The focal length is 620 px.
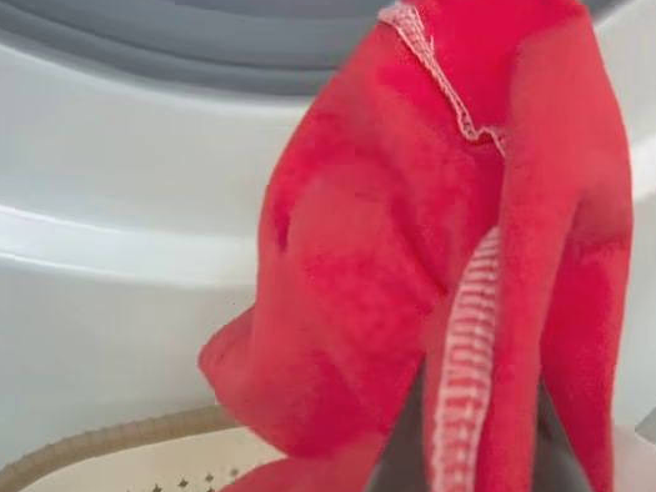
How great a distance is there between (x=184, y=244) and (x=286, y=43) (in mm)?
87

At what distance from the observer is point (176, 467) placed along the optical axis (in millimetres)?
319

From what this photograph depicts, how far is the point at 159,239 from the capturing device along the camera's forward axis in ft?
0.825

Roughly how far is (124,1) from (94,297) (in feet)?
0.351

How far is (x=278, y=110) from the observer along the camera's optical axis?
213mm

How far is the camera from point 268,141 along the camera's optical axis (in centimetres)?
22.4

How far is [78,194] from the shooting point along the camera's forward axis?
0.771ft

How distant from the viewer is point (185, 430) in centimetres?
31.1

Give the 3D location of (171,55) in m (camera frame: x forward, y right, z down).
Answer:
(0.211, -0.048, -0.060)

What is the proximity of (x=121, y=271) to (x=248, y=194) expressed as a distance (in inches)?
2.20

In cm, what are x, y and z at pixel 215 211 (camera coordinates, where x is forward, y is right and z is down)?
(24.5, -4.0, -1.3)

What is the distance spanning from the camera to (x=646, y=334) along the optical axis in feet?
1.018

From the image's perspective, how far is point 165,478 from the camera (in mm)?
322

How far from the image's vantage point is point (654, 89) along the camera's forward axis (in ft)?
0.674

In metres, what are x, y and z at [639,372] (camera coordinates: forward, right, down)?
(0.344, 0.189, 0.080)
